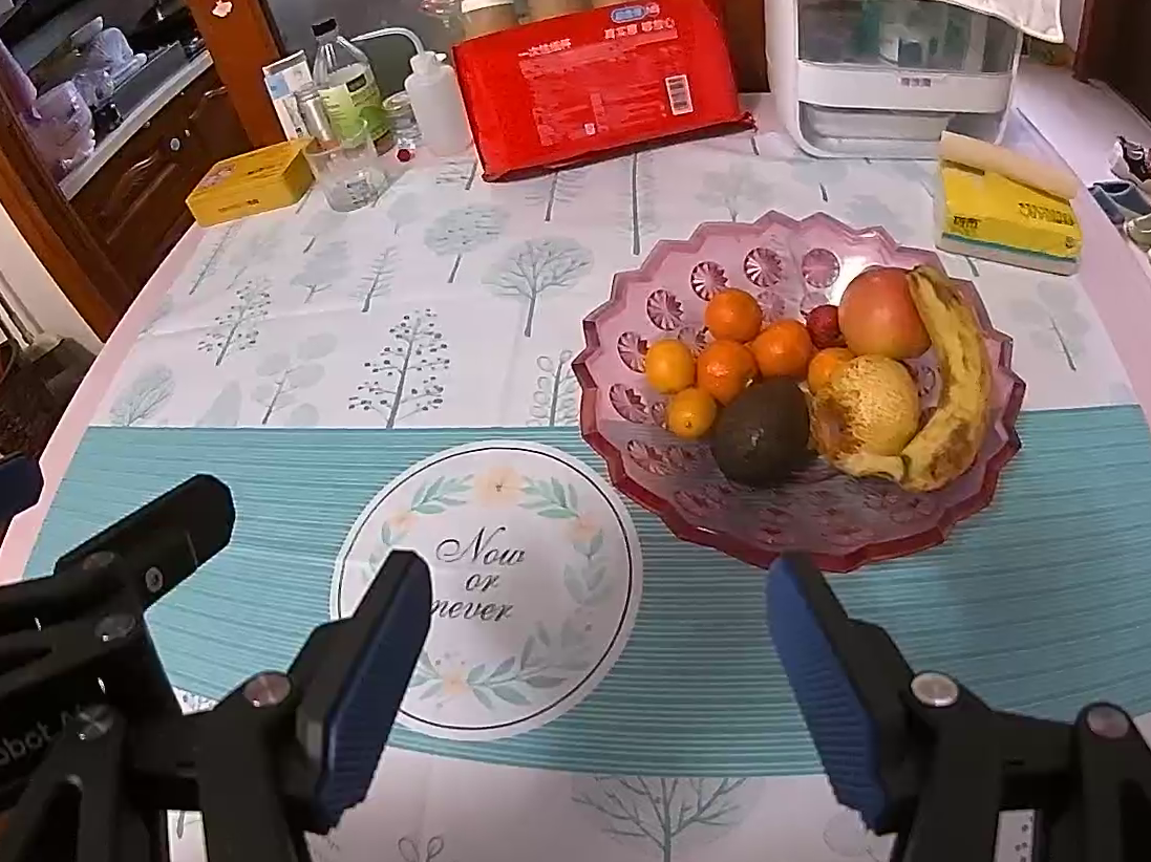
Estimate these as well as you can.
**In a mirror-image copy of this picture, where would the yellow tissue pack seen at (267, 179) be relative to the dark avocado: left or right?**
right

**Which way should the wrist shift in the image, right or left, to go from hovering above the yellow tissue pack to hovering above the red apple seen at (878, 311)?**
right

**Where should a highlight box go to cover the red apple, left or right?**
right

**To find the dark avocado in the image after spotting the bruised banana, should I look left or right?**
left

